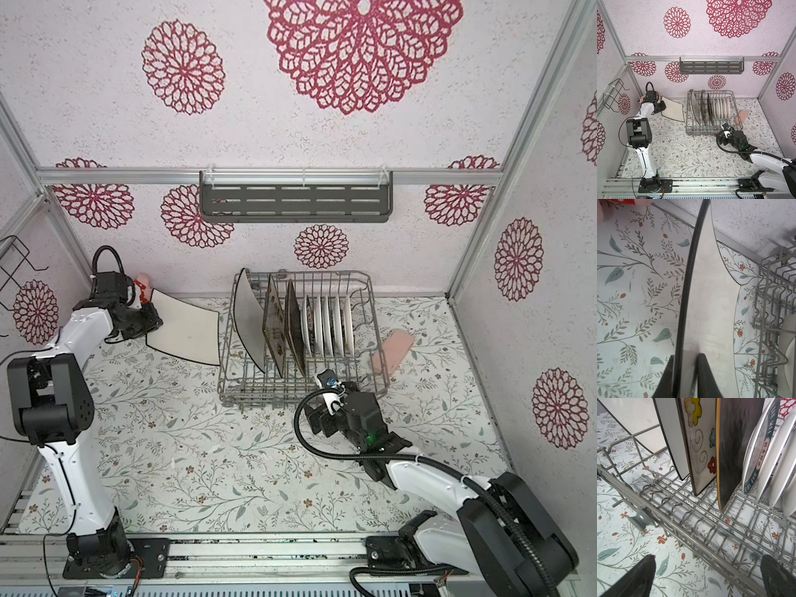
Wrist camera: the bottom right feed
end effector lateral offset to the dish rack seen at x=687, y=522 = 4.0 cm left
